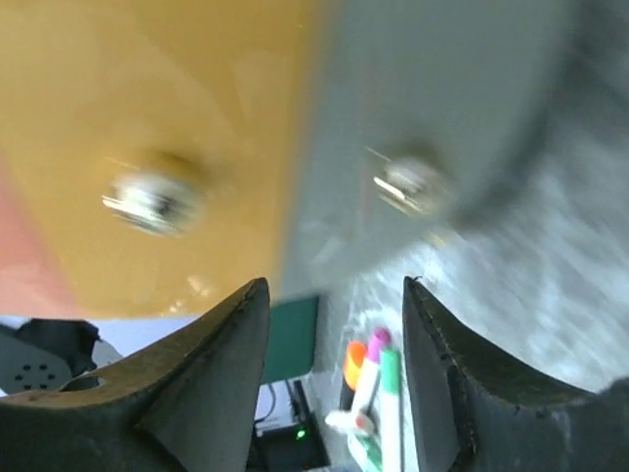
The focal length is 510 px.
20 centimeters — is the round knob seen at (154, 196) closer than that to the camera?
Yes.
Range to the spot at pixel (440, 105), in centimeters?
Looks like 15.0 centimeters.
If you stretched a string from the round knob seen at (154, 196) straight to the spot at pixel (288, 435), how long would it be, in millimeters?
About 599 millimeters apart.
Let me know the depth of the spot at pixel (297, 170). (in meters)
The spot at pixel (297, 170) sits about 0.159 meters away.
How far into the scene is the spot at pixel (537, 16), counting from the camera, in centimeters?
Depth: 13.2 centimeters.
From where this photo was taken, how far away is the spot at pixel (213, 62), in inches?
Somewhere near 5.0 inches.
